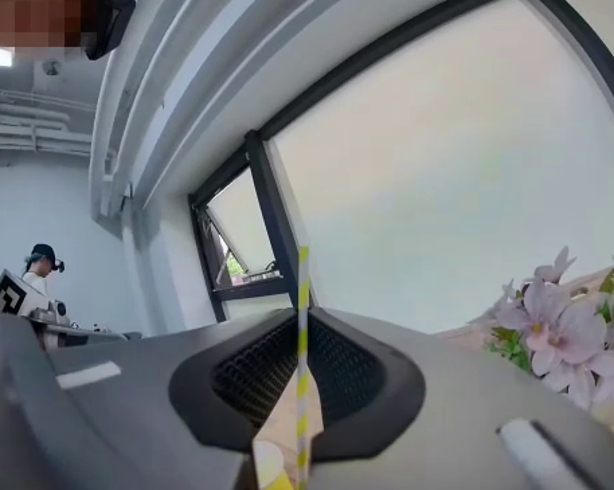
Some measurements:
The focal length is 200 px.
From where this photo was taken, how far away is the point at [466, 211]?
24.8 in
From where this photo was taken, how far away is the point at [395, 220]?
31.2 in
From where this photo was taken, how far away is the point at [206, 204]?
60.0 in
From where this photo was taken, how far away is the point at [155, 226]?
62.0 in
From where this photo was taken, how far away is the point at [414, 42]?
21.9 in
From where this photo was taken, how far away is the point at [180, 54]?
22.1 in
